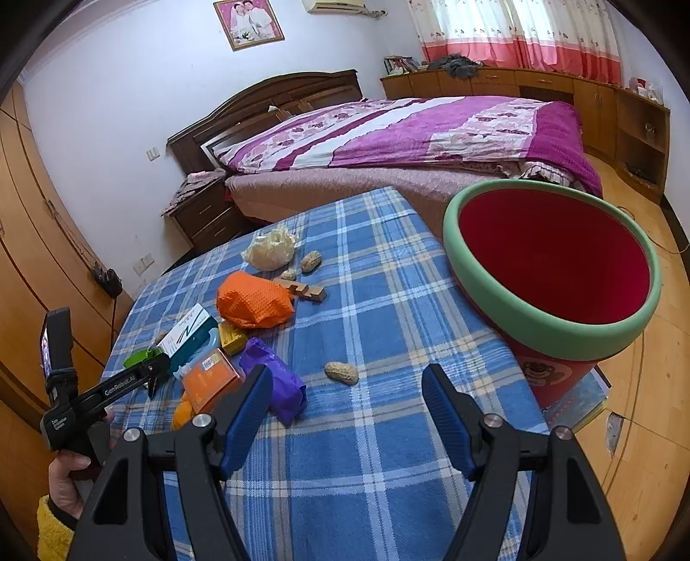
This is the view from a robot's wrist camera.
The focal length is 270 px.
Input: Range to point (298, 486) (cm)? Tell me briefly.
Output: Point (298, 486) sits 14.7 centimetres from the camera.
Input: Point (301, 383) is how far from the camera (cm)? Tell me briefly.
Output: From the lens, point (301, 383) is about 18.5 centimetres away.
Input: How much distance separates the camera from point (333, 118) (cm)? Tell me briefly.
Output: Along the camera's viewing axis, point (333, 118) is 174.4 centimetres out.
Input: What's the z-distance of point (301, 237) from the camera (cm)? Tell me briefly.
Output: The depth of point (301, 237) is 38.1 centimetres.
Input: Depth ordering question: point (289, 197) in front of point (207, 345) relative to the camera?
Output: no
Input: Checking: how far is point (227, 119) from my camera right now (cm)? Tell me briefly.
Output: From where the picture was taken, point (227, 119) is about 160.3 centimetres away.
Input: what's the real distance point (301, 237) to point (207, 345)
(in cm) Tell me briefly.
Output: Point (301, 237) and point (207, 345) sit about 20.2 centimetres from each other.
